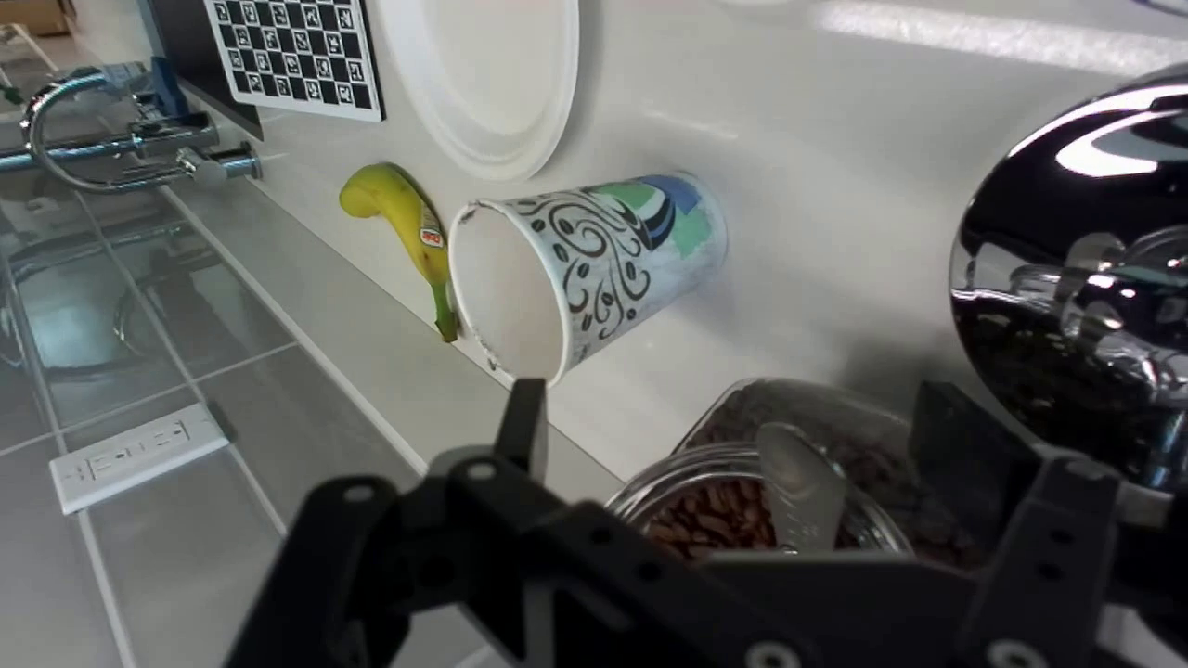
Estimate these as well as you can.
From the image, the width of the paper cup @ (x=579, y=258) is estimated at 70 millimeters.
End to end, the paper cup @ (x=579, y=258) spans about 127 millimeters.
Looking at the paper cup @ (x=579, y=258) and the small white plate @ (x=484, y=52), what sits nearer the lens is the paper cup.
